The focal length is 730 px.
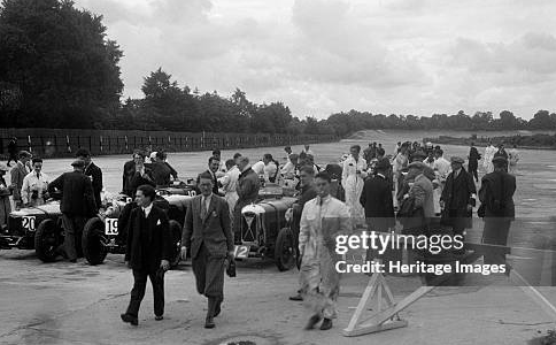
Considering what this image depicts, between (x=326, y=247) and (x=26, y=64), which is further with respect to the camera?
(x=26, y=64)

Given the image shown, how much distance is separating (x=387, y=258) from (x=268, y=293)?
72.9 inches

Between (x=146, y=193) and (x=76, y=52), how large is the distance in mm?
63003

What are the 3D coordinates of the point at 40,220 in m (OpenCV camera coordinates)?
(-4.43, 0.89, 13.53)

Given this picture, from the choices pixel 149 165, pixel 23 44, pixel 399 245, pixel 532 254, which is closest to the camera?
pixel 532 254

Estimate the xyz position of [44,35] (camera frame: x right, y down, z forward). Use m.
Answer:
(-21.91, -12.87, 68.06)

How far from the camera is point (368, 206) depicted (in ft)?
38.6

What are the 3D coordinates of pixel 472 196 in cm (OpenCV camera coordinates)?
(341, 41, 1288)

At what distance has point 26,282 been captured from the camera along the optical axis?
11290mm

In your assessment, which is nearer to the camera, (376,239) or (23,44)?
(376,239)

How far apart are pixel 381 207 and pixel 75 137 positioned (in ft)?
178

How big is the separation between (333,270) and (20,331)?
3627 mm

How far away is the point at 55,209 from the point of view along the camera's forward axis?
45.4 feet

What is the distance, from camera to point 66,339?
25.7 ft

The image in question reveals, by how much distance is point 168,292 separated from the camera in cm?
1063

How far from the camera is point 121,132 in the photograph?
70036 mm

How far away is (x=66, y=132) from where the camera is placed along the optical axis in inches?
2423

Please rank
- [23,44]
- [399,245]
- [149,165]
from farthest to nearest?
1. [23,44]
2. [149,165]
3. [399,245]

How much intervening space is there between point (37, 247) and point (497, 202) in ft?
26.1

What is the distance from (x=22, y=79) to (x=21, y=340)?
6393 cm

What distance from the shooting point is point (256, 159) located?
2306 inches

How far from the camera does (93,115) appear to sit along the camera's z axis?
235ft

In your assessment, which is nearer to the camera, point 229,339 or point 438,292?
point 229,339
